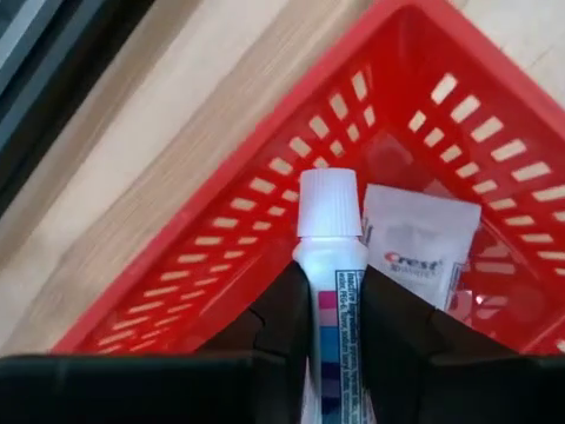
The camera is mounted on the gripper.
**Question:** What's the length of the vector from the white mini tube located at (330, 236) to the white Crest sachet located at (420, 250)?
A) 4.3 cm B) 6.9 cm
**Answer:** A

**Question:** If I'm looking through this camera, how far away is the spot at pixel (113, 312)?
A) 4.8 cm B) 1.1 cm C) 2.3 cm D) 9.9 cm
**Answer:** D

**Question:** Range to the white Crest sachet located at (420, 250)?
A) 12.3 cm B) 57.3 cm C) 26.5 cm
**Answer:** A

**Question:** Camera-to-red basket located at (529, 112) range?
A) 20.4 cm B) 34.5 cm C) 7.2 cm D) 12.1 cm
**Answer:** C

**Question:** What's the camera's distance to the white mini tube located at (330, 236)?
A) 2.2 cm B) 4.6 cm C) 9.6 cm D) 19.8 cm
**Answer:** C

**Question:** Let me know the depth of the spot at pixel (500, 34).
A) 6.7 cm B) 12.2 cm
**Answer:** B

